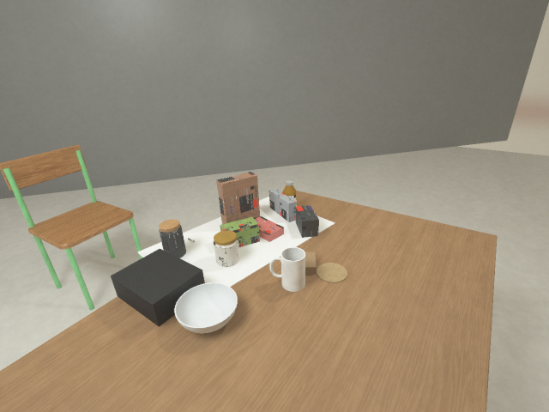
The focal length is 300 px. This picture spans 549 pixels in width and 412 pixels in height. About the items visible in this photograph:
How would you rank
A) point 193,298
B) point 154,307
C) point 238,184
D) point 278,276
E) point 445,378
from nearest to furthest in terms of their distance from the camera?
1. point 445,378
2. point 154,307
3. point 193,298
4. point 278,276
5. point 238,184

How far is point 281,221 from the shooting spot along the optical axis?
1.303 m

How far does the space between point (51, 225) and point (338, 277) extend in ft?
5.682

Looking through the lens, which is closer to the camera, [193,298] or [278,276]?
[193,298]

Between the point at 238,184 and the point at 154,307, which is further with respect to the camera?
the point at 238,184

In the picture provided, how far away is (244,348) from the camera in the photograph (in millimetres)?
744

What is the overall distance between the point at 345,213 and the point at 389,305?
565mm

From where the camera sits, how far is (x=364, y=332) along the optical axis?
0.772 metres

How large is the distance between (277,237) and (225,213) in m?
0.233

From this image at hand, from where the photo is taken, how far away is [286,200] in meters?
1.282

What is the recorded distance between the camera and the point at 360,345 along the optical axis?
0.738 metres

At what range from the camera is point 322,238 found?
1.179 meters

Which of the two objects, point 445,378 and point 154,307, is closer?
point 445,378

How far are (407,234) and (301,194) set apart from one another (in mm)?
565

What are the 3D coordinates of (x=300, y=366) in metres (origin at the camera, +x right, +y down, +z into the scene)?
(0.060, 0.367, 0.695)

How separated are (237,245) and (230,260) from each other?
0.177 feet

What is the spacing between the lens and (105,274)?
2.091m

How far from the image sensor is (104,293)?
6.270 ft

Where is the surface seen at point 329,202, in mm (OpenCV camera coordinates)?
(268, -19, 1467)

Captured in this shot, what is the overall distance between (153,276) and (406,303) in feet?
2.377

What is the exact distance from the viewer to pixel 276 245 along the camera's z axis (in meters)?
1.143

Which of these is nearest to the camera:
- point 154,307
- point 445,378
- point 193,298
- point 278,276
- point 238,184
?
point 445,378

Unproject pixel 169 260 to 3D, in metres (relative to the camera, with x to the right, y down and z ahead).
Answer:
(-0.328, 0.170, 0.943)
